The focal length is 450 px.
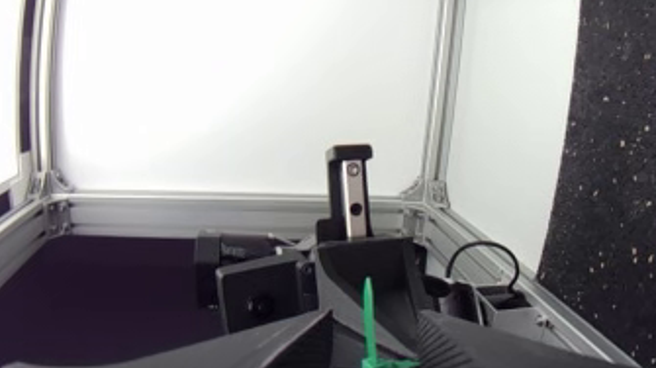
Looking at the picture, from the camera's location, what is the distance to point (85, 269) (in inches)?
107.28

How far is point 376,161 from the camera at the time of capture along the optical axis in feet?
2.774

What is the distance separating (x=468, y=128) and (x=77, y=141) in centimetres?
71.4

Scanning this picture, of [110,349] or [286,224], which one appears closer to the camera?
[286,224]

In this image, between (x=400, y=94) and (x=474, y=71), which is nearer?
(x=474, y=71)

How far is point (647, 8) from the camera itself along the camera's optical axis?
1.048ft

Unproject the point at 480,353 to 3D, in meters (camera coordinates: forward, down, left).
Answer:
(0.065, 0.027, -0.024)

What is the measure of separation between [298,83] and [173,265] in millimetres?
2559

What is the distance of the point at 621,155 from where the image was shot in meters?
0.366

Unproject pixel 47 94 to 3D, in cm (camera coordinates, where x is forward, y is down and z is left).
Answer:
(68.3, -16.4, 51.3)

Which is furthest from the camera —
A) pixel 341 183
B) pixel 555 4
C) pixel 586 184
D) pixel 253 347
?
pixel 555 4

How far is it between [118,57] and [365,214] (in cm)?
68.3

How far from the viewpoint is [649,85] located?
0.325m

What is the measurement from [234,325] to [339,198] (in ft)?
0.300

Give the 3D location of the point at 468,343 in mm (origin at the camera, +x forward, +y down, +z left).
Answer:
(71, 28, -24)

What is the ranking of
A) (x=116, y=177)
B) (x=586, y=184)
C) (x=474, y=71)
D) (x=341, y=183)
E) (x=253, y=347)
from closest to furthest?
(x=253, y=347)
(x=341, y=183)
(x=586, y=184)
(x=474, y=71)
(x=116, y=177)

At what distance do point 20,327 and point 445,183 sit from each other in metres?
2.305

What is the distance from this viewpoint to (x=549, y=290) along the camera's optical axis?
18.64 inches

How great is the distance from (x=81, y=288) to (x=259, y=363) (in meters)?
2.933

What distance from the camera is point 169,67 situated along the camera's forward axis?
741mm

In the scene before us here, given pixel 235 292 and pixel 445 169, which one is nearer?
pixel 235 292

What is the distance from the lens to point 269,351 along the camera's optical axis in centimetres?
6.6

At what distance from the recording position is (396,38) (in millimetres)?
788
